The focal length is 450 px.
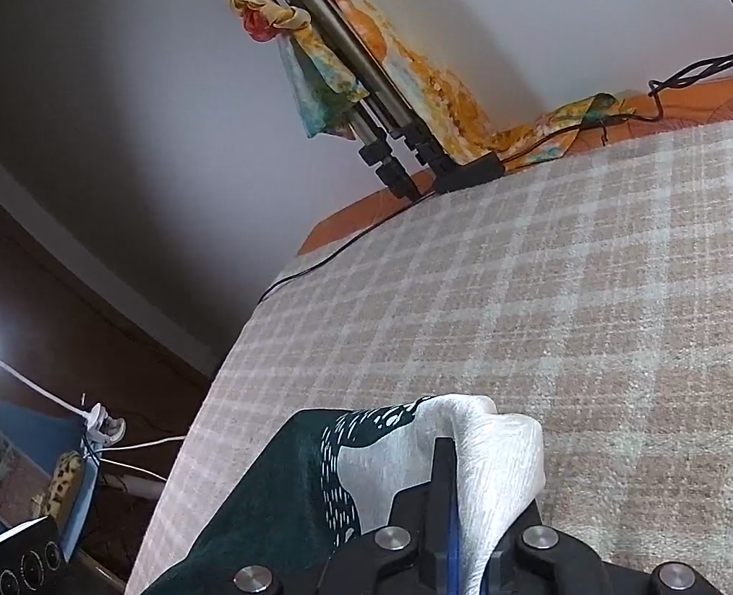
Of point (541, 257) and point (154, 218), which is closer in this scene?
point (541, 257)

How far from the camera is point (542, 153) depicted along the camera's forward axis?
0.320 m

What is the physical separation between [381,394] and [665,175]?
21.7cm

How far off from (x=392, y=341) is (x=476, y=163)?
170mm

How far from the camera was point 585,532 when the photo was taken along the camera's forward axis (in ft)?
0.432

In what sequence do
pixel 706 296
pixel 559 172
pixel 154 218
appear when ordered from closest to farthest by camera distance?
pixel 706 296 → pixel 559 172 → pixel 154 218

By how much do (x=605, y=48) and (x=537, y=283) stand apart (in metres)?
0.215

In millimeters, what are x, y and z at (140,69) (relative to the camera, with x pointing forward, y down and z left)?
(559, -345, 360)

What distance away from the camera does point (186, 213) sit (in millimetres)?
830

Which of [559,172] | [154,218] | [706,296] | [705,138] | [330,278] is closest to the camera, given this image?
[706,296]

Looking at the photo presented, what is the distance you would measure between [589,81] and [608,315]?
0.237 meters

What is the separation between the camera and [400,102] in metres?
0.358

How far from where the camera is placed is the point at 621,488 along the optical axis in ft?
0.429

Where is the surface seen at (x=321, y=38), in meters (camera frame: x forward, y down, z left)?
(0.332, -0.216, 0.047)

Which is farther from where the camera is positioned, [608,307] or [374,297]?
[374,297]

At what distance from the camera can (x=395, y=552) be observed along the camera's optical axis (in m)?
0.072

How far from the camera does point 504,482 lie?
0.300ft

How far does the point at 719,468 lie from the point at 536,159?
272 millimetres

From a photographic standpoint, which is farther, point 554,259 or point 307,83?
point 307,83

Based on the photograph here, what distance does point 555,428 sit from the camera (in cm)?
16.8

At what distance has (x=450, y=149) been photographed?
37.2 cm

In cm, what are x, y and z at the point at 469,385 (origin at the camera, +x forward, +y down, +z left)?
(22.2, 4.5, -5.2)

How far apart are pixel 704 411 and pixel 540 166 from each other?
234 mm
